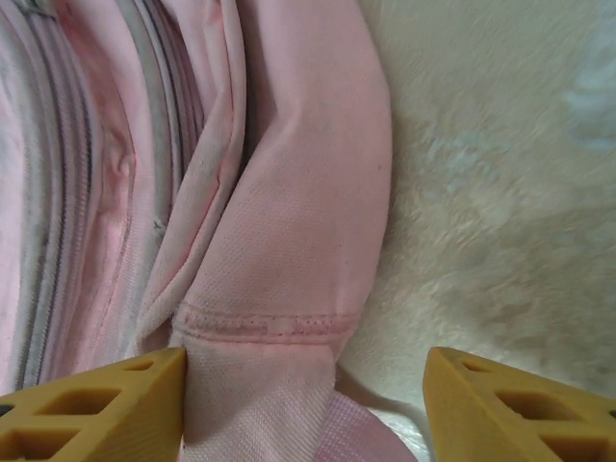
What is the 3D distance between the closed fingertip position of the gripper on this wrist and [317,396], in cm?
0.6

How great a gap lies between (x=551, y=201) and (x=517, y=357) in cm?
4.1

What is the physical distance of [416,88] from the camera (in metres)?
0.10

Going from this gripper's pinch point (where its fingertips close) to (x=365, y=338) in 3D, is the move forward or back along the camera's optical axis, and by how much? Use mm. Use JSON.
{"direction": "forward", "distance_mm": 27}

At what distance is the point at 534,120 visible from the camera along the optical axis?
86mm

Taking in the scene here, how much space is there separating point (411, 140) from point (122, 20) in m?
0.09

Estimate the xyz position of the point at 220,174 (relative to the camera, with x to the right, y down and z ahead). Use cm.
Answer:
(-2.3, -1.4, 9.8)

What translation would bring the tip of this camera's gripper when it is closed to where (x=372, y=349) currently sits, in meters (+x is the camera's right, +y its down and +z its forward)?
(0.019, 0.003, 0.026)

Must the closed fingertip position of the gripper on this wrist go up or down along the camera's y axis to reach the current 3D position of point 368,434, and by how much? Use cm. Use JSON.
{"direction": "down", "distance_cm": 2.5}

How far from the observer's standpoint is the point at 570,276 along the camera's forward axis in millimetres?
87

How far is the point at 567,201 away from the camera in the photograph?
0.09 meters

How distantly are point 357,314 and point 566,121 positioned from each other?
0.07 m

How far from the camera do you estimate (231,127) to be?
100 millimetres

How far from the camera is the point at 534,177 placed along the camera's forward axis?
0.09 m

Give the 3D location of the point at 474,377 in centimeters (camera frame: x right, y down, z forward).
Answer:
(3.3, 3.0, 7.5)

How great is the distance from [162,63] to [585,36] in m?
0.10

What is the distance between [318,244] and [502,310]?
51 millimetres

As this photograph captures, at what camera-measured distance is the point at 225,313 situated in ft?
0.28

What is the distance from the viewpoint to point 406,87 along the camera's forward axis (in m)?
0.10

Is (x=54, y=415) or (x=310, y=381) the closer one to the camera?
(x=54, y=415)

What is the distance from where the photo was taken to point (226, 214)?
0.09 meters

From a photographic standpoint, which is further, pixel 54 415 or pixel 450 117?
pixel 450 117

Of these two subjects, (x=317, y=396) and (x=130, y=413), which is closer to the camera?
(x=130, y=413)

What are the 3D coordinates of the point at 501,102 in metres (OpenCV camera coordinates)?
(0.046, -0.030, 0.089)

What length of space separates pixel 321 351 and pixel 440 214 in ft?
0.16
